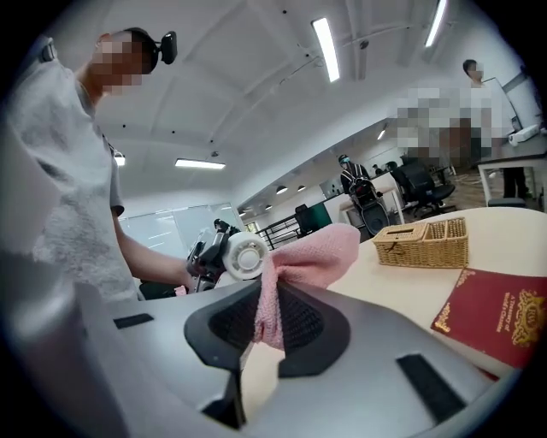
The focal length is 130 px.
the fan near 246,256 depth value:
18.5 cm
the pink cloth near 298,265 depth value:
10.2 cm
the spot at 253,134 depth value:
343.5 cm
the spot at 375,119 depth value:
219.4 cm
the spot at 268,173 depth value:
382.0 cm
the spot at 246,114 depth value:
206.4 cm
